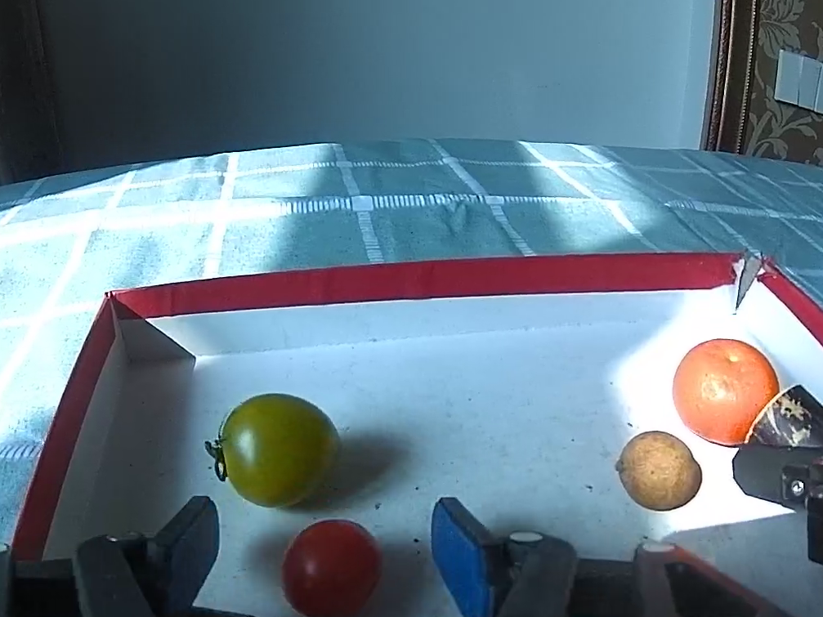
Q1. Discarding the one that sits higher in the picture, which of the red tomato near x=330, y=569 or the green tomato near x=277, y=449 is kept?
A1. the red tomato

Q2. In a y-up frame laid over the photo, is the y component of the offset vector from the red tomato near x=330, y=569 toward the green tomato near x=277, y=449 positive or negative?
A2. positive

